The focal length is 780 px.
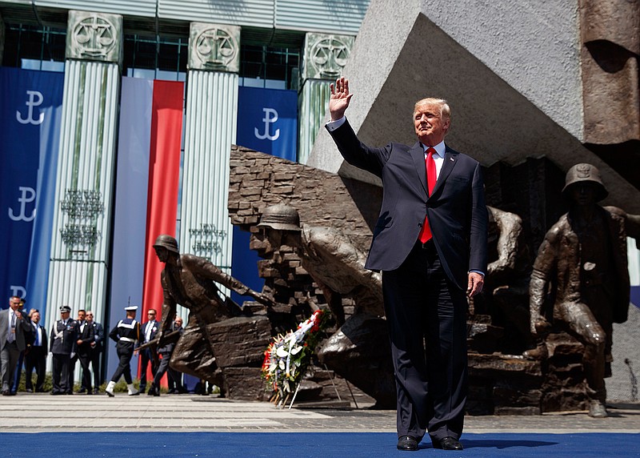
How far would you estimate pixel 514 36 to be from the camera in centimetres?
781

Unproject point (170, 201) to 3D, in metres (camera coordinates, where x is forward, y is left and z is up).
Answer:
(20.50, 3.93, 0.73)

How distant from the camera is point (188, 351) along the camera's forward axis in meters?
12.2

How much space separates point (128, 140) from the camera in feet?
68.0

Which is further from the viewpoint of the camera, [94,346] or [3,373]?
[94,346]

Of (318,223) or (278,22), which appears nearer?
(318,223)

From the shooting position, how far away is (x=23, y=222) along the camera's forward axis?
1978 centimetres

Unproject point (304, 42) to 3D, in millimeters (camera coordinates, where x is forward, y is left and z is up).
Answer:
(22234, 445, 5330)

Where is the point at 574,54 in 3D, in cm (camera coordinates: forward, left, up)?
(800, -261, 179)

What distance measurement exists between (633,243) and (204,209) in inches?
495

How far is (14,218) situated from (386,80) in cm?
1410

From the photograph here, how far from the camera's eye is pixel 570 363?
7.68 m

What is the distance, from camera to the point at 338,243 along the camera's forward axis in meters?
7.11

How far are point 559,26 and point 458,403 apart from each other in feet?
18.5

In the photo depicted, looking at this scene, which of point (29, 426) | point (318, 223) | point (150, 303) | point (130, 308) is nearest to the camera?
point (29, 426)

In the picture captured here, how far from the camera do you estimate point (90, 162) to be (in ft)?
67.2

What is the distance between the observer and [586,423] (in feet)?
20.0

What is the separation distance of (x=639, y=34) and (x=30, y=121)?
16.7 m

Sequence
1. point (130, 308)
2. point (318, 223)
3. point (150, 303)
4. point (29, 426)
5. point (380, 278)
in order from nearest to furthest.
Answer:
point (29, 426), point (380, 278), point (318, 223), point (130, 308), point (150, 303)

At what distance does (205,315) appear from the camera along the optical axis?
39.4 ft

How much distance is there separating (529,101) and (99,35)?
16188mm

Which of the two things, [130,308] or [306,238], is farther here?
[130,308]

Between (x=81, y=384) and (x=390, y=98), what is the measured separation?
38.8 feet
